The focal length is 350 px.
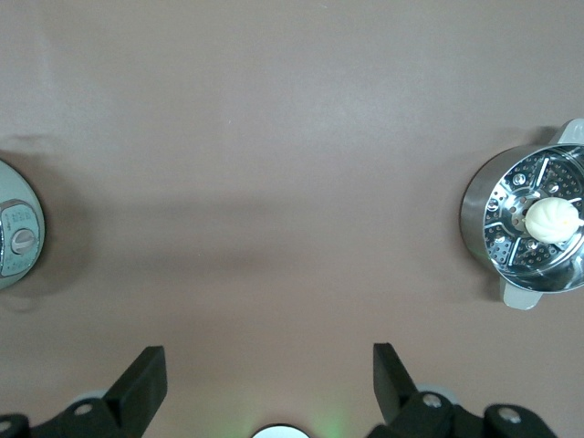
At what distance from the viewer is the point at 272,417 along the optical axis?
2.306 ft

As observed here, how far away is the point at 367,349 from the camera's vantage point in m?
0.672

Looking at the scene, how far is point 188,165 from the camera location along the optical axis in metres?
0.605

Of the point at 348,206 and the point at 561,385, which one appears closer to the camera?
the point at 348,206

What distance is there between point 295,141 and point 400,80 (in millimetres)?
198

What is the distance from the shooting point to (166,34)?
0.563 m

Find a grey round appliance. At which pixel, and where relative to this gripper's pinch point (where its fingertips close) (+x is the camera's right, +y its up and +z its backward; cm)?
(15, 237), offset (-41.2, 3.4, -36.6)

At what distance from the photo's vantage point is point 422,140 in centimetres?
59.4

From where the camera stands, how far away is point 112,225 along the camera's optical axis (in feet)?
2.057

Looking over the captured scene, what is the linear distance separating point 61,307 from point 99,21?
0.508 meters

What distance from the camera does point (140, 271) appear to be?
0.644 meters

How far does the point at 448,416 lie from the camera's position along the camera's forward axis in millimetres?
98

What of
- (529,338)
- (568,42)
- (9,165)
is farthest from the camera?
(529,338)

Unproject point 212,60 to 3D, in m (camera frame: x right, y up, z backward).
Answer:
(-0.133, 0.260, -0.570)

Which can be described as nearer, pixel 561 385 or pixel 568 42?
pixel 568 42

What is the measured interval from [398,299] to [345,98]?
1.219ft

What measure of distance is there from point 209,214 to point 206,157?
3.93 inches

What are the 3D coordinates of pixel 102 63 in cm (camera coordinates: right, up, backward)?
(-31.4, 25.7, -57.2)
